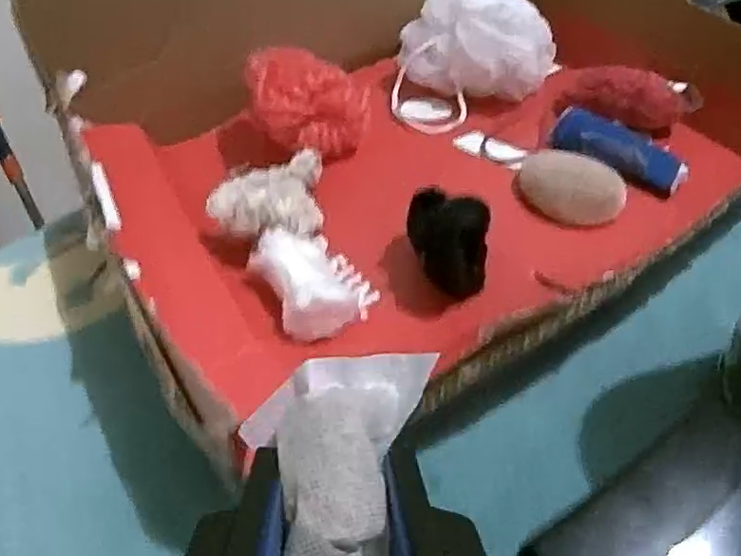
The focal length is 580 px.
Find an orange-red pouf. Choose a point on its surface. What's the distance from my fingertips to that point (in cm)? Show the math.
Where the fingertips would meet: at (332, 470), depth ~ 13.1 cm
Orange-red pouf: at (303, 100), depth ~ 28.3 cm
Forward = object depth - fingertip depth = 28.3 - 13.1 = 15.2 cm
Right of the fingertips ~ -1.5 cm
Down from the fingertips ~ -14.6 cm
Straight-line distance = sqrt(forward**2 + right**2 + down**2) = sqrt(15.2**2 + (-1.5)**2 + (-14.6)**2) = 21.1 cm
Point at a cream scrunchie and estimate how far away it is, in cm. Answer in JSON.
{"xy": [259, 201], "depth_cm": 23.4}
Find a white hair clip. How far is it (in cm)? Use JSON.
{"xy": [313, 282], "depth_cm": 22.0}
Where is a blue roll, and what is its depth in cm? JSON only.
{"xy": [617, 148], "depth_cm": 26.9}
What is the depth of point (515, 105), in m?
0.331
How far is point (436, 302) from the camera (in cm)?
23.3
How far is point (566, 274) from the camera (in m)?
0.231
